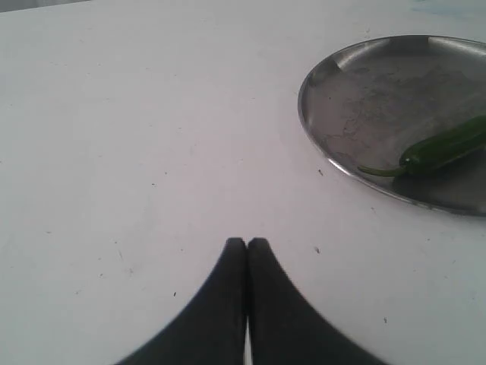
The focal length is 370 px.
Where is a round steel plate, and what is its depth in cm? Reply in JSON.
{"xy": [357, 91], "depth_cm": 38.0}
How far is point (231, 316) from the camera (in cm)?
7.4
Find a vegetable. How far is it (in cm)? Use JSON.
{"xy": [443, 148], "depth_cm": 28.8}
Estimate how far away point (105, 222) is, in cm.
28.4
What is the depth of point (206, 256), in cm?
25.6
